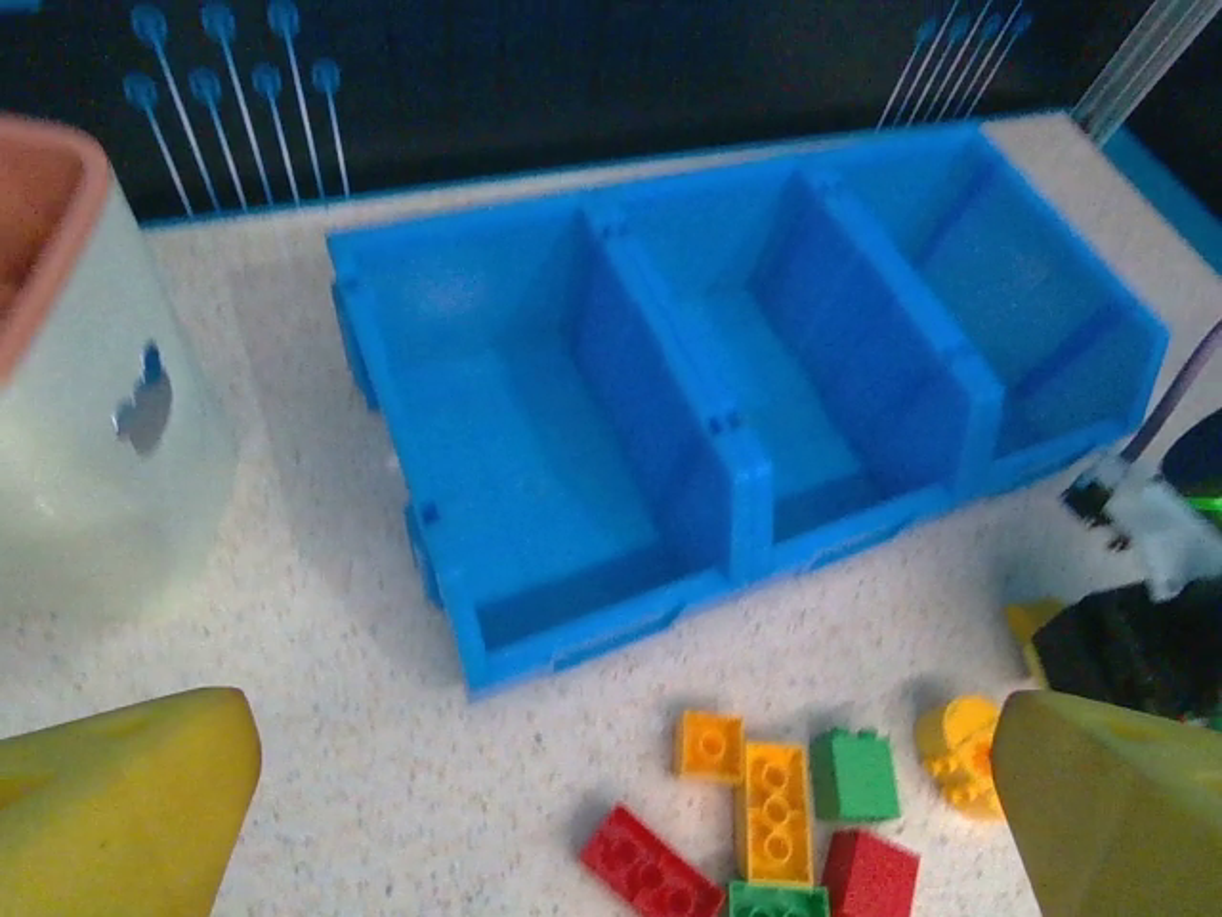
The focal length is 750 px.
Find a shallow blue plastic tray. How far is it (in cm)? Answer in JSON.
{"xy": [663, 392], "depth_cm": 39.4}
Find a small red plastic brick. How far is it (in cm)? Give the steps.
Position in the image: (867, 870)
Opposite edges: (823, 873), (917, 873)
Apparent size = 917 − 823 = 94 px
Actual size ≈ 4.3 cm
Distance from the camera = focal length × actual size ÷ apparent size = 750 × 4.3 ÷ 94 = 34.3 cm
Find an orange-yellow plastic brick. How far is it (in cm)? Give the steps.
Position in the image: (774, 820)
Opposite edges: (736, 815), (812, 815)
Apparent size = 812 − 736 = 76 px
Actual size ≈ 3.8 cm
Distance from the camera = focal length × actual size ÷ apparent size = 750 × 3.8 ÷ 76 = 37.5 cm
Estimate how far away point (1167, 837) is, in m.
0.065
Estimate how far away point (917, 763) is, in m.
0.407
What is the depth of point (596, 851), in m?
0.348
